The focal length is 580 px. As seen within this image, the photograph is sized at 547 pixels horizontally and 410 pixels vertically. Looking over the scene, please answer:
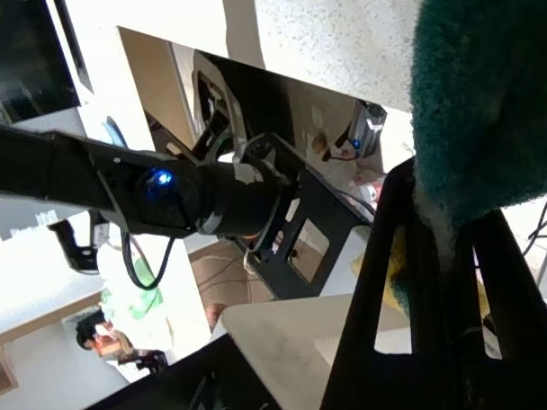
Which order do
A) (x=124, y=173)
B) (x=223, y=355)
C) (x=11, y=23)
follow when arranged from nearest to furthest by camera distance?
1. (x=223, y=355)
2. (x=124, y=173)
3. (x=11, y=23)

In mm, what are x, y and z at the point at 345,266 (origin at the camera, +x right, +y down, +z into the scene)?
(75, 64, 607)

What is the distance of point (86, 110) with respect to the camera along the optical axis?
1545mm

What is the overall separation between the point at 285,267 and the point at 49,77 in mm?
991

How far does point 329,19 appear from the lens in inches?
18.38

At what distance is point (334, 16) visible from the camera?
1.511 ft

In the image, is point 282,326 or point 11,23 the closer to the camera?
point 282,326

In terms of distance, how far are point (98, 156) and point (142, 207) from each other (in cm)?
6.4

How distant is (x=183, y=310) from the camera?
63.24 inches

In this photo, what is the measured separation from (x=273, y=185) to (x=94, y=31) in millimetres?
777

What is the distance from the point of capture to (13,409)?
4876mm

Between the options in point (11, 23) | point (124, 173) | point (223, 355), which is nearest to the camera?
point (223, 355)

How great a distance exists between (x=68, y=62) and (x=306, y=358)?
126.0cm

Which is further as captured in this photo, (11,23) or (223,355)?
(11,23)

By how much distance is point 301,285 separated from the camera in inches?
26.15

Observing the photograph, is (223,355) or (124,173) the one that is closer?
(223,355)

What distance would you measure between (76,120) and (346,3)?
123.9 centimetres

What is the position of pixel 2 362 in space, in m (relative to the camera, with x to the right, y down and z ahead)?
(-2.006, 1.188, 4.785)

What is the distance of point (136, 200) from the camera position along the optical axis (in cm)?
58.9

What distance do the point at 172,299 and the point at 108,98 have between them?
1.851 ft

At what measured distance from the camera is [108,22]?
43.85 inches

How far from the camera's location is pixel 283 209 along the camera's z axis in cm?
68.3

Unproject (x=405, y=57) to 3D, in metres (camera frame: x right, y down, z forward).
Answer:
(0.092, -0.104, 0.397)
